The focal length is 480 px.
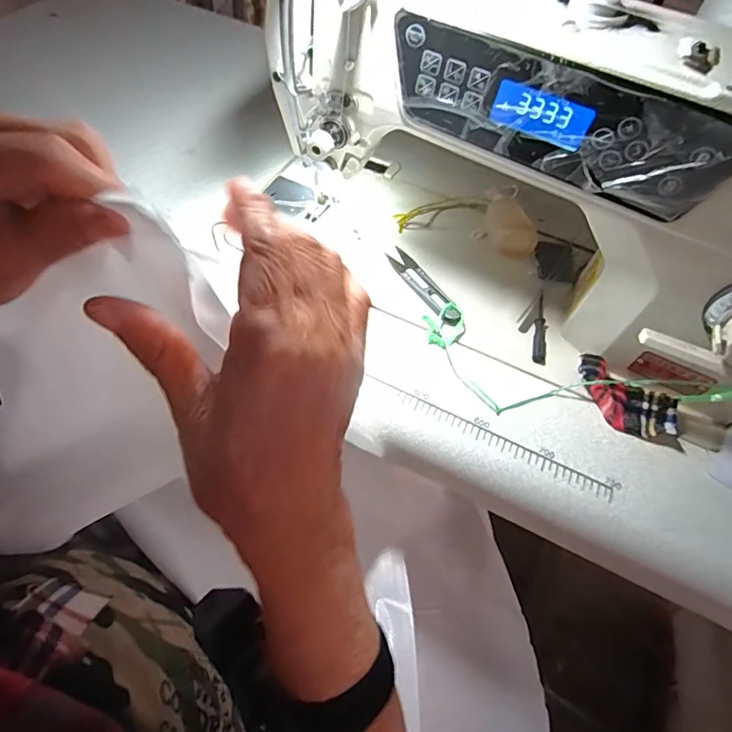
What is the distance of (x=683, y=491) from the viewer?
1.177 feet

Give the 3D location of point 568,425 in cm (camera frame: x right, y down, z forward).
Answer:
(15.3, 4.5, 37.8)

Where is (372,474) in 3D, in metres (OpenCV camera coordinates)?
(0.006, 0.109, 0.490)

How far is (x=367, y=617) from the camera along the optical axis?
0.222 metres

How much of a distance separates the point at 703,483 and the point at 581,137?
25.9cm

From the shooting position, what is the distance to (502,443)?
0.363 meters

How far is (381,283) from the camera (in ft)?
1.416

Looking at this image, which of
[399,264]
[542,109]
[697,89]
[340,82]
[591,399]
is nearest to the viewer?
[697,89]

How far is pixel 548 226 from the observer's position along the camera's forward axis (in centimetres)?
49.4

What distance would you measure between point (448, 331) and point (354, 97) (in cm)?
19.3

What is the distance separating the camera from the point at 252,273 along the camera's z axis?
17.2cm

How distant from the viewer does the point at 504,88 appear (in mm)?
284

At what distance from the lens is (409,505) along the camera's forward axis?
503 mm

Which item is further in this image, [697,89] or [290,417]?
[697,89]

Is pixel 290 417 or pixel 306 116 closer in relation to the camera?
pixel 290 417

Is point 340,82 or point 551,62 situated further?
point 340,82

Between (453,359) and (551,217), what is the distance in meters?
0.205

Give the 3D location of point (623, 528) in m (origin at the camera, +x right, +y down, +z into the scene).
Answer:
(0.173, 0.110, 0.339)

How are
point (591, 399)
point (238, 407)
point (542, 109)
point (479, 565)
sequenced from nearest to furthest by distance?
point (238, 407)
point (542, 109)
point (591, 399)
point (479, 565)

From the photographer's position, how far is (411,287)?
1.428 ft

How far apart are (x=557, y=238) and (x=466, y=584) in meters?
0.360

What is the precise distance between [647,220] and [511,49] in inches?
5.19

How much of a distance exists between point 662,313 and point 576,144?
0.463 feet
